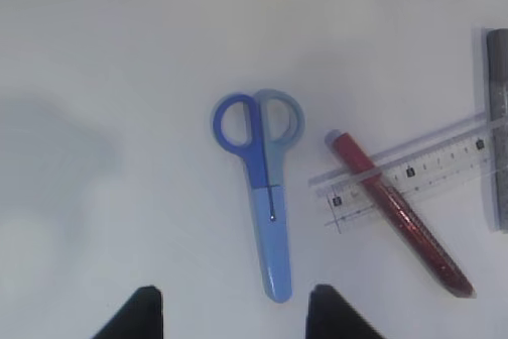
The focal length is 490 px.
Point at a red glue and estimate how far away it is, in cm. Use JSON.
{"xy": [398, 217], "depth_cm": 29.6}
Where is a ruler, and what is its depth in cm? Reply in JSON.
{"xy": [438, 165], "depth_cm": 30.2}
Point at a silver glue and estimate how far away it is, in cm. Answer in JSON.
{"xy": [506, 130], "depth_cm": 31.3}
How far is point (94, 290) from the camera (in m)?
0.27
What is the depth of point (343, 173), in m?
0.30
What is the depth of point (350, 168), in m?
0.30
